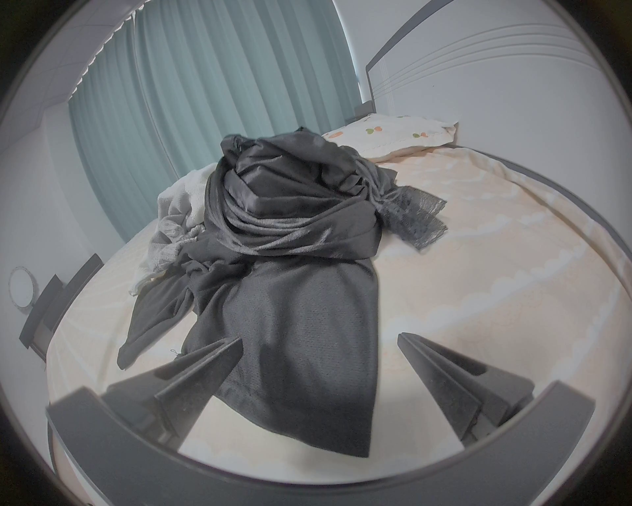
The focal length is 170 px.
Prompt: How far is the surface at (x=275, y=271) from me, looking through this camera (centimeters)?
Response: 15.3 cm

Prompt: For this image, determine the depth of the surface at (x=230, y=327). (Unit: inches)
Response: 4.6 in

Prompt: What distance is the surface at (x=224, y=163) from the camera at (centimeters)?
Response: 16.5 cm

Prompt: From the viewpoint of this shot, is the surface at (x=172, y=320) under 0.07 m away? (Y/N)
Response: N

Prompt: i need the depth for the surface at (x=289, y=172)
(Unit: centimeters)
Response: 14.7 cm

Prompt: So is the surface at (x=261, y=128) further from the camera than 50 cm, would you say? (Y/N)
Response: Y

